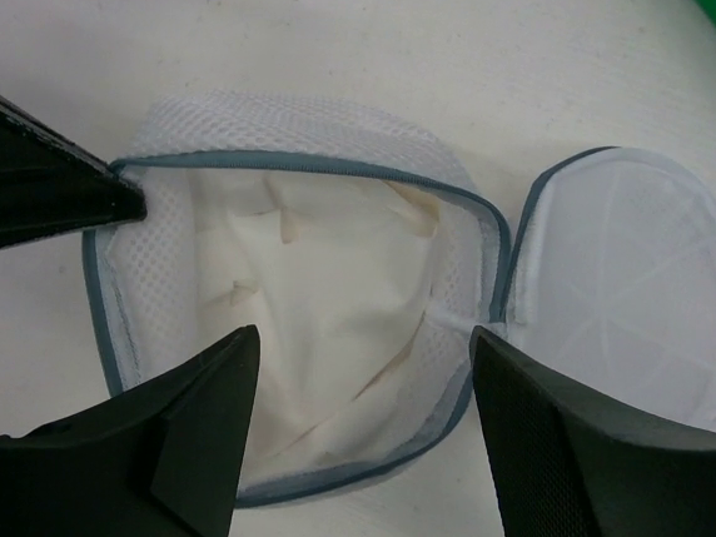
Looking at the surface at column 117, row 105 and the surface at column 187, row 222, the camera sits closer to the surface at column 187, row 222.
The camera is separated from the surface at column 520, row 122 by 29.0 centimeters.
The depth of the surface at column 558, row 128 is 28.7 centimeters.
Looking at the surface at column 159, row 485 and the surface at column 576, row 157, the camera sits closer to the surface at column 159, row 485.
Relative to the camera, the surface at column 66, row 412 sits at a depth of 30.7 centimeters.
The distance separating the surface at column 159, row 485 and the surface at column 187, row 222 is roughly 15.0 centimeters.
